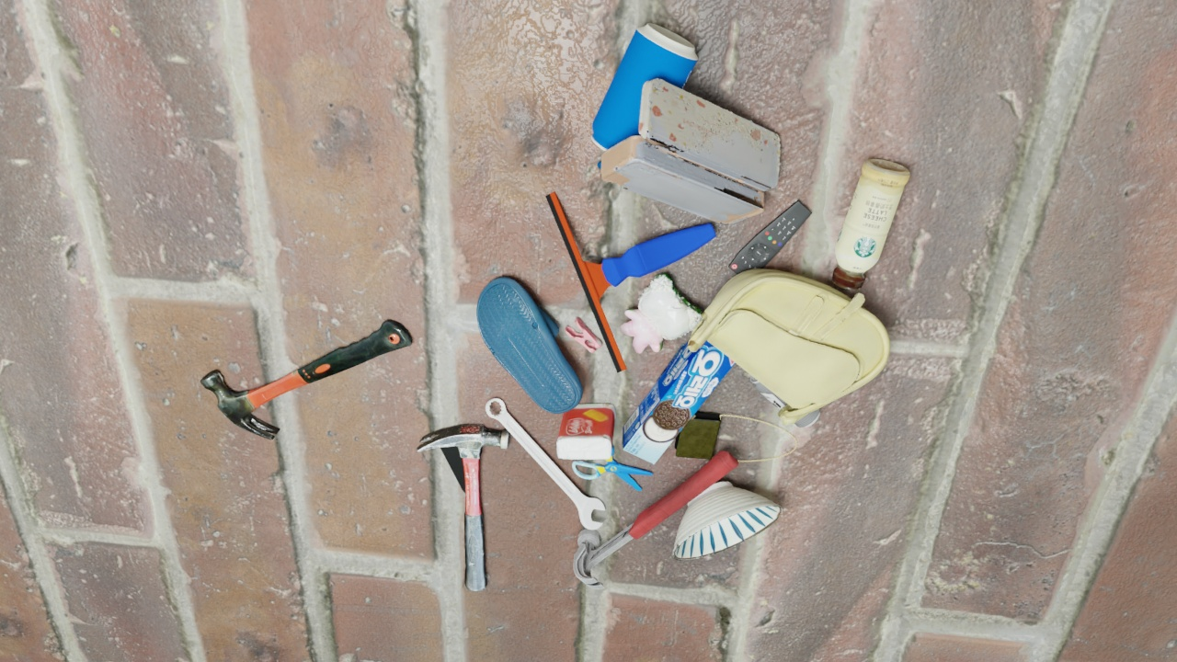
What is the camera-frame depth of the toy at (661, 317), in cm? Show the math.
Edges: (633, 349), (688, 301)
Actual span across the view ≈ 9.9 cm
Span in pixels = √((688 − 633)² + (349 − 301)²) = 73 px
Focal length ≈ 840 px
Distance = focal length × actual span / span in pixels = 840 × 9.9 / 73 = 113.9 cm
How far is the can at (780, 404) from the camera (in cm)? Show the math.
Edges: (750, 380), (820, 415)
Actual span across the view ≈ 11.1 cm
Span in pixels = √((820 − 750)² + (415 − 380)²) = 78 px
Distance = focal length × actual span / span in pixels = 840 × 11.1 / 78 = 119.5 cm
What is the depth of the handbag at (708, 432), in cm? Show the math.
Edges: (678, 436), (801, 446)
Actual span across the view ≈ 18.3 cm
Span in pixels = √((801 − 678)² + (446 − 436)²) = 123 px
Distance = focal length × actual span / span in pixels = 840 × 18.3 / 123 = 125.0 cm
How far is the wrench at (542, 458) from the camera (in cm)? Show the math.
Edges: (492, 398), (601, 526)
Actual span across the view ≈ 25.8 cm
Span in pixels = √((601 − 492)² + (526 − 398)²) = 168 px
Distance = focal length × actual span / span in pixels = 840 × 25.8 / 168 = 129.0 cm
